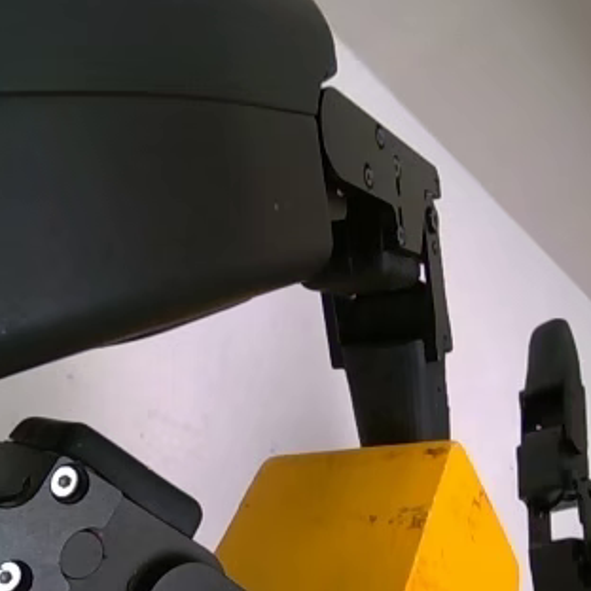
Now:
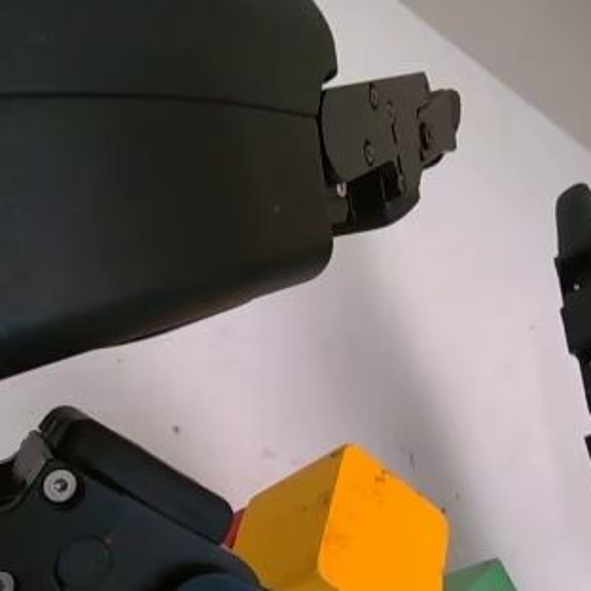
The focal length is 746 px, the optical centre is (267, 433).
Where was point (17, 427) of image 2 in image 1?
out of view
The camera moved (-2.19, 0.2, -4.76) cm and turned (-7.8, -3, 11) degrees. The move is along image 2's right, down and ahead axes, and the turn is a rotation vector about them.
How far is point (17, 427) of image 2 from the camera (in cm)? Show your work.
Match in image 1: out of view, so can't triangulate
Estimated depth ≈ 25.5 cm
